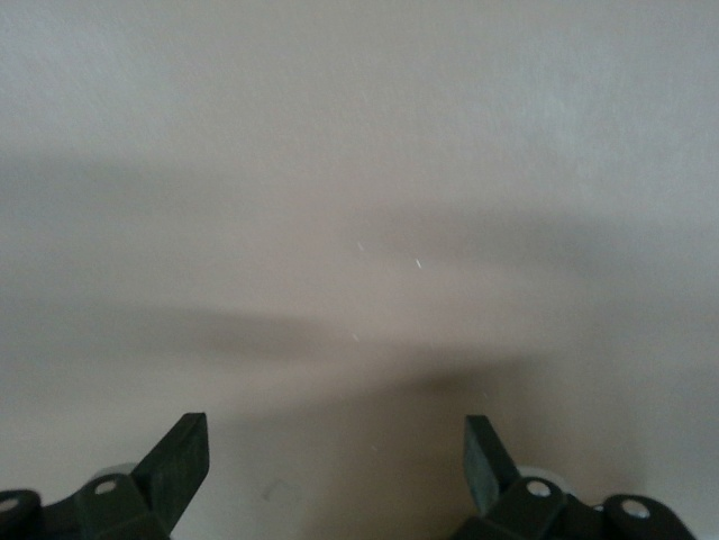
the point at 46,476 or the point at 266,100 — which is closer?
the point at 266,100

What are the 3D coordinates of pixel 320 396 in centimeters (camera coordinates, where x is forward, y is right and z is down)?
(27.6, -2.7, 7.7)

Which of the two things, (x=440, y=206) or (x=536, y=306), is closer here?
(x=440, y=206)

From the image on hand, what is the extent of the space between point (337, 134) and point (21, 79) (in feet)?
0.519

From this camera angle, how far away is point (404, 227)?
9.82 inches

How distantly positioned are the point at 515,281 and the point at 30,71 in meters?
0.281

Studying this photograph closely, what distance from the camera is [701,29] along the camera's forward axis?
0.231 meters

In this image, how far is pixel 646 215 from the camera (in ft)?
0.846

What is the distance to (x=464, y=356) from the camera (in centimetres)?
27.6

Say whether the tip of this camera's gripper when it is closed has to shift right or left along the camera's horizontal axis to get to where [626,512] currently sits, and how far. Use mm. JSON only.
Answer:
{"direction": "right", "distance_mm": 69}

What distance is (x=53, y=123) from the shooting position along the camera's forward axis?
8.70 inches

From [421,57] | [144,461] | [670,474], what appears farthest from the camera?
[670,474]

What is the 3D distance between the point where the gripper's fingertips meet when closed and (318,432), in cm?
12.7

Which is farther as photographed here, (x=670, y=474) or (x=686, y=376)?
(x=670, y=474)

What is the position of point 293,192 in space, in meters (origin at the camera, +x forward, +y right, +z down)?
(0.240, -0.038, -0.045)

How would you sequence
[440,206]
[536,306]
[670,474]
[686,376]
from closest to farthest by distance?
[440,206] → [536,306] → [686,376] → [670,474]

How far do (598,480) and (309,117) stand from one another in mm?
317

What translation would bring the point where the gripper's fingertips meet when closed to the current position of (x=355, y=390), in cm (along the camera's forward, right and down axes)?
(11.3, 0.6, 1.1)

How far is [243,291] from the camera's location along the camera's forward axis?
0.831 ft

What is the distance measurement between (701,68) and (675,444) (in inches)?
9.79

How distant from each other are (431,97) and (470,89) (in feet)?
0.069

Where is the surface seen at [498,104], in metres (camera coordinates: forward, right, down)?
(0.234, 0.073, -0.092)

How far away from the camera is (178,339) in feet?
0.848

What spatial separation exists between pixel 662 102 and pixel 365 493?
0.303 metres

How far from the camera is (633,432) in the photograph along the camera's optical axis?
303mm

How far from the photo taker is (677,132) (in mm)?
245

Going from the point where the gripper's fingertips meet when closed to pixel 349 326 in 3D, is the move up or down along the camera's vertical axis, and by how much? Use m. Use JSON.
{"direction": "up", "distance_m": 0.031}
